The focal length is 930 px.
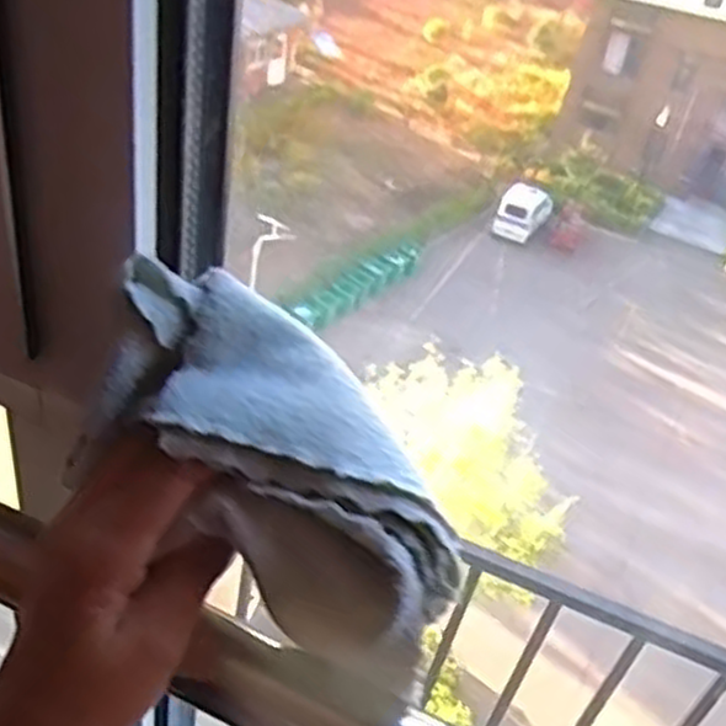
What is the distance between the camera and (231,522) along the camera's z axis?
0.948ft

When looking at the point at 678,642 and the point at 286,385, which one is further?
the point at 678,642

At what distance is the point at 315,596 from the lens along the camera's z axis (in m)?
0.291

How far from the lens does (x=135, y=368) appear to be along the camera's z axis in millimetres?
309

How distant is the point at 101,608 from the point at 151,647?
0.024 meters

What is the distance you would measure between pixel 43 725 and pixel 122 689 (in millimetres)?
28

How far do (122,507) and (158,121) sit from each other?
12.7cm

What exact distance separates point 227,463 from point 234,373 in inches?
1.31

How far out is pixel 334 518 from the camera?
0.922ft

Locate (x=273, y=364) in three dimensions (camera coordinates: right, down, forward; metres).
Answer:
(-0.031, 0.002, 0.310)

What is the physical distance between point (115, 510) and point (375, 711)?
4.89 inches

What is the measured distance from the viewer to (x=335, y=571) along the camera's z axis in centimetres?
28.6

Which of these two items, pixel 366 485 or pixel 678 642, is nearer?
pixel 366 485

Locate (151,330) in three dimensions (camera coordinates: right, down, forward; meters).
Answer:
(-0.071, -0.010, 0.306)

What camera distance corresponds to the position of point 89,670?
0.282 metres

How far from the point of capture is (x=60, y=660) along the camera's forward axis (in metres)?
0.281

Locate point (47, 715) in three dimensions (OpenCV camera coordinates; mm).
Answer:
(-103, 115, 282)

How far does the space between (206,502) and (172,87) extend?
13.5 cm

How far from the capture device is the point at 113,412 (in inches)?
12.26

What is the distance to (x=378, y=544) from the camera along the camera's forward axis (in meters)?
0.277
